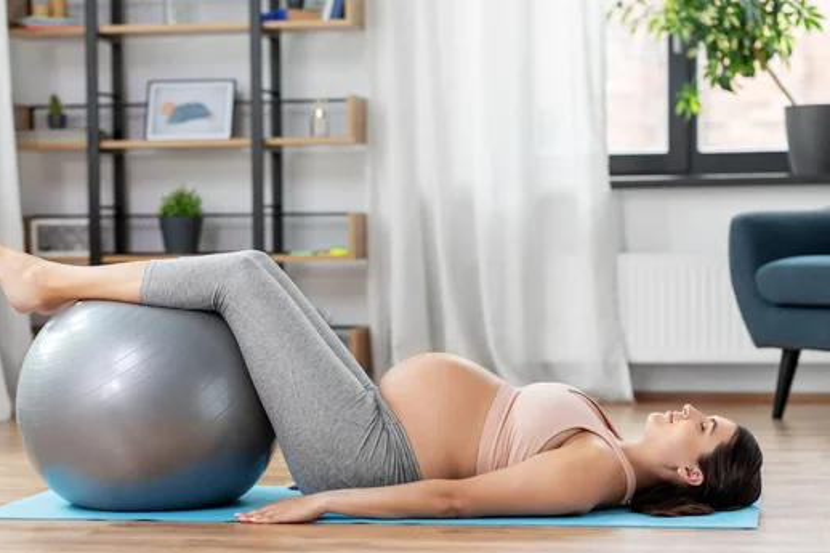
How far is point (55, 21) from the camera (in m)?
5.629
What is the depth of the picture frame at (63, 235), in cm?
572.3
